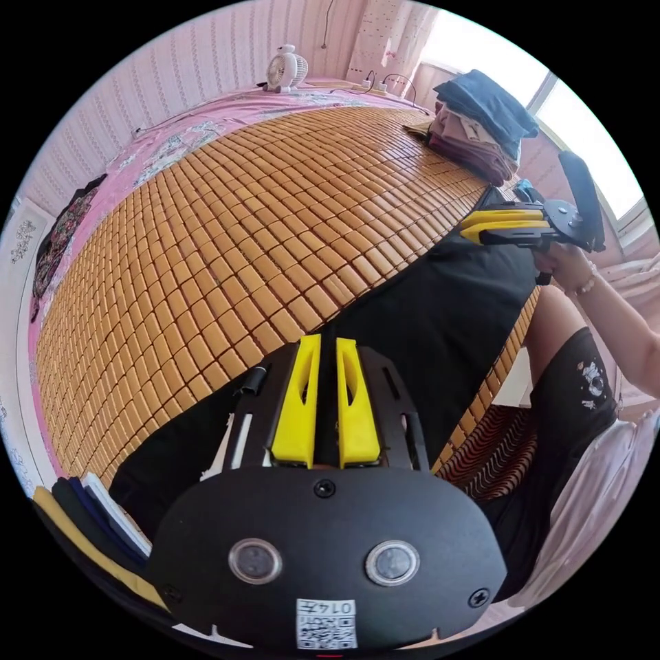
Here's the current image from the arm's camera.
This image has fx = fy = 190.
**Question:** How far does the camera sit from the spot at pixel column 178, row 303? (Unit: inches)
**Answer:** 8.4 inches from the camera.

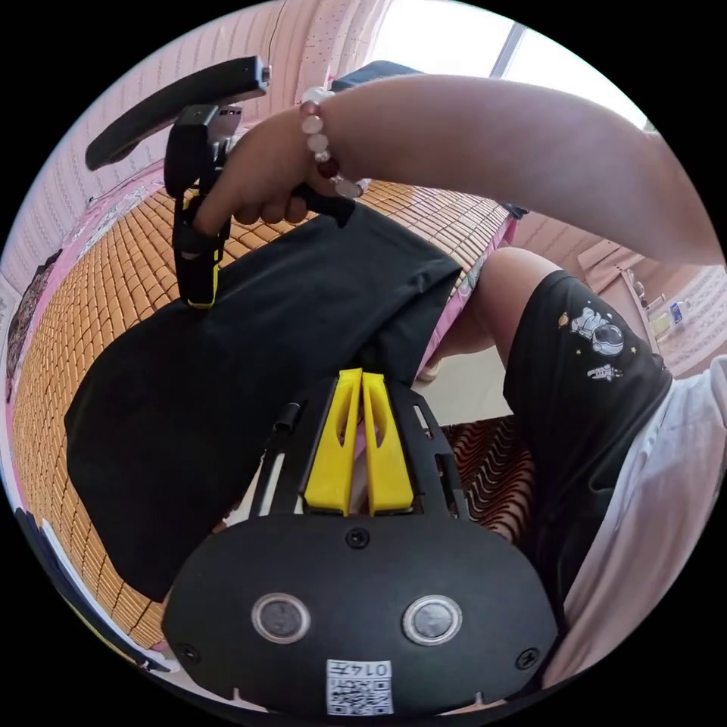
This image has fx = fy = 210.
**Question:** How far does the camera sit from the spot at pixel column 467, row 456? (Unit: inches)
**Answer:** 13.8 inches from the camera.

